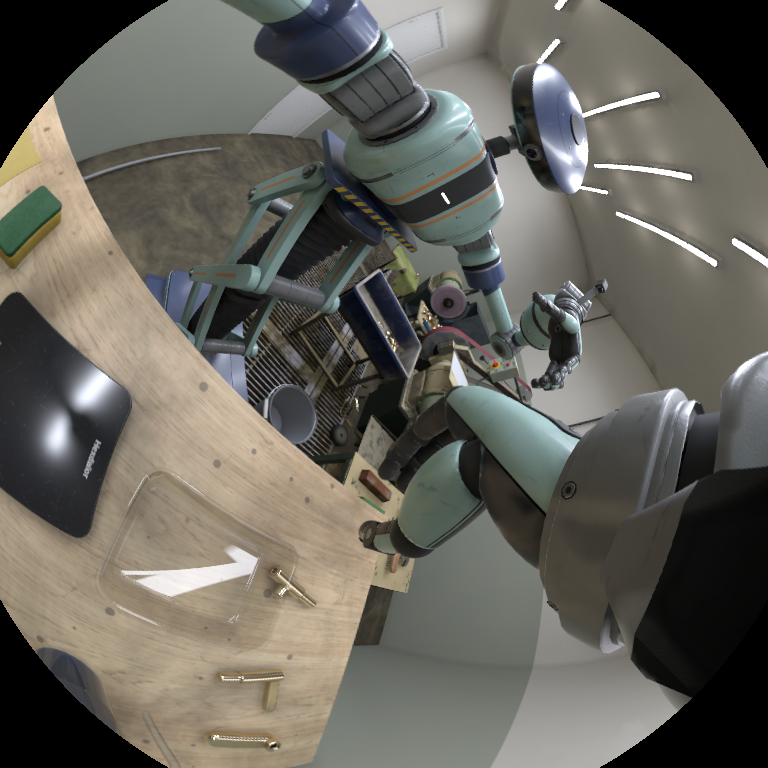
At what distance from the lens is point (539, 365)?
105.46 inches

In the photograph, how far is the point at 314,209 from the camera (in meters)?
0.397

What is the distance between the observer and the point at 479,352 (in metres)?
3.449

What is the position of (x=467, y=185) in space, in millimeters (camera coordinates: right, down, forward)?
(137, -325, 334)

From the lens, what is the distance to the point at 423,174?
300 mm

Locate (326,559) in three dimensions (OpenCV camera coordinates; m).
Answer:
(-0.096, 0.292, 0.368)

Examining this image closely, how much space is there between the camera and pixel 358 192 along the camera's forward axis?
0.355 metres

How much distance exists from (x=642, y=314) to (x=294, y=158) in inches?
150.71

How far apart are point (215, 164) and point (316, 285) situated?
131.8 centimetres

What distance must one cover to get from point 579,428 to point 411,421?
2.465 metres

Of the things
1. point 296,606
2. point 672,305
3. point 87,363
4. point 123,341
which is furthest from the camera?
point 672,305

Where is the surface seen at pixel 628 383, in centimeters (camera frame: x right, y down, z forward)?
(237.7, -0.5, 180.5)

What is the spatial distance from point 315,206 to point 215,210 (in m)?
1.462

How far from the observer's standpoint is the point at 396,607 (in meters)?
1.620

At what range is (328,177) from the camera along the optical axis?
304 mm

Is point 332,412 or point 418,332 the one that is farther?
point 418,332

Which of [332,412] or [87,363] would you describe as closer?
[87,363]

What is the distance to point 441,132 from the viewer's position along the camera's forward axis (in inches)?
8.62

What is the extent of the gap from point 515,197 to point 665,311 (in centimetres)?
228.3

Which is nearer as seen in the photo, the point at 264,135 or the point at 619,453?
the point at 619,453

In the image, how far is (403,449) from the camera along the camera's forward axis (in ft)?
0.577

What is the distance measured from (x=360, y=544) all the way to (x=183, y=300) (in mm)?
1093

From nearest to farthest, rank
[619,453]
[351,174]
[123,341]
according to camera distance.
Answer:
[619,453]
[123,341]
[351,174]
